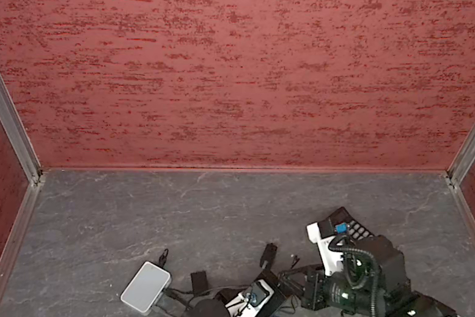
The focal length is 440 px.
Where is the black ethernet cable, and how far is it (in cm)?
(171, 291), 98.0 cm
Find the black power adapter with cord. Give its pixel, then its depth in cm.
(198, 279), 100.7 cm
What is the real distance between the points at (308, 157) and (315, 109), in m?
0.173
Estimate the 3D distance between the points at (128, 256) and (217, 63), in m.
0.495
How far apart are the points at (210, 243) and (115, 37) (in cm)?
51.4
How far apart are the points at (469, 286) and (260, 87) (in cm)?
67.2
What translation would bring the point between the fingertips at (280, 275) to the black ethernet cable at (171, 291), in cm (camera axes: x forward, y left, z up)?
18.2, 22.0, -6.2
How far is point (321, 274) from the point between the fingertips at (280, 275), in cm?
10.7
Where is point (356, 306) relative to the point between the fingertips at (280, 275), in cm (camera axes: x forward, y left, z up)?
-12.2, -10.1, -3.1
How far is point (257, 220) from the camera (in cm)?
113.9
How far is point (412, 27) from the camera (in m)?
0.948
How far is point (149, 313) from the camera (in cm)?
95.4
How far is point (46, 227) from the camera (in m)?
1.122
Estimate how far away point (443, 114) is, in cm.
113.1
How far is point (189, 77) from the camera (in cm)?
104.3
